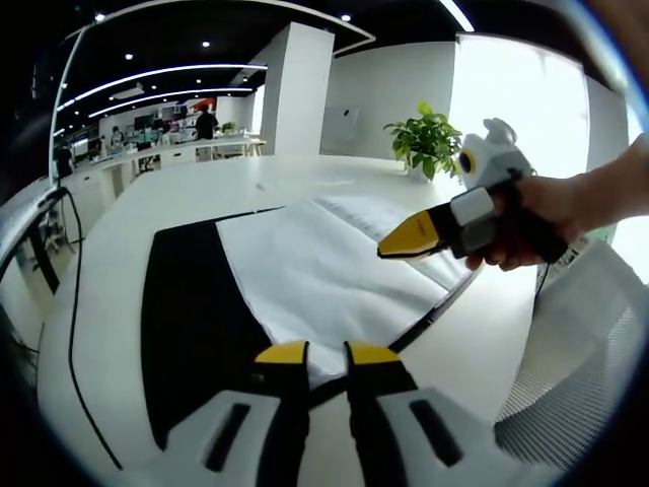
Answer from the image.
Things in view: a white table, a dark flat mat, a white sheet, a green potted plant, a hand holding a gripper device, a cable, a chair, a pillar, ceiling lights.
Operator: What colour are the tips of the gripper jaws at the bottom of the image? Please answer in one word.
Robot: Yellow
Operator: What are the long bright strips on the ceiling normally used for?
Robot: Lighting the room
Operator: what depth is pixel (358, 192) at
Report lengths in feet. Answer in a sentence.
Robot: Pixel (358, 192) appears at a camera distance of 1.8 ft.
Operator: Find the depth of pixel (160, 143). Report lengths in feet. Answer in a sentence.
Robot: The estimated depth of pixel (160, 143) from the camera is 7.5 ft.
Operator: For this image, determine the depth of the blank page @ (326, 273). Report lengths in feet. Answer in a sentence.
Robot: The depth of the blank page @ (326, 273) is 0.8 ft.
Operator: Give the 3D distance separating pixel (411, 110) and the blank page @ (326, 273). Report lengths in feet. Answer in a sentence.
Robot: Taking depth into account, pixel (411, 110) and the blank page @ (326, 273) are 9.7 ft apart.
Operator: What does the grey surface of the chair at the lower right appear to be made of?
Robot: It appears to be made of a woven mesh material.
